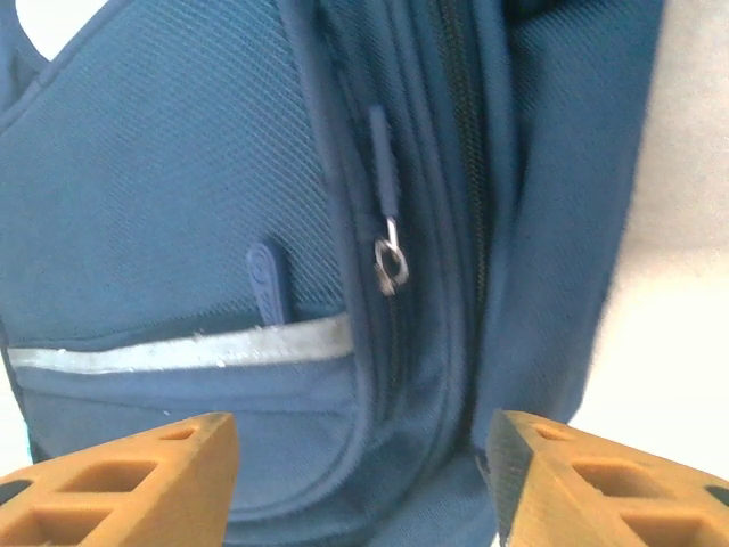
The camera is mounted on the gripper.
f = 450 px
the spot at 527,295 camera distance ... 111 mm.
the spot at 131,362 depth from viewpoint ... 159 mm.
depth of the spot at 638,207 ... 122 mm.
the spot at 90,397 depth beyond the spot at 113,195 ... 35 mm.
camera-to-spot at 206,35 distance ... 111 mm.
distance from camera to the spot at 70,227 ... 172 mm.
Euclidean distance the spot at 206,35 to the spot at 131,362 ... 112 mm.
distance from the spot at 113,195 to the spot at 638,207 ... 163 mm.
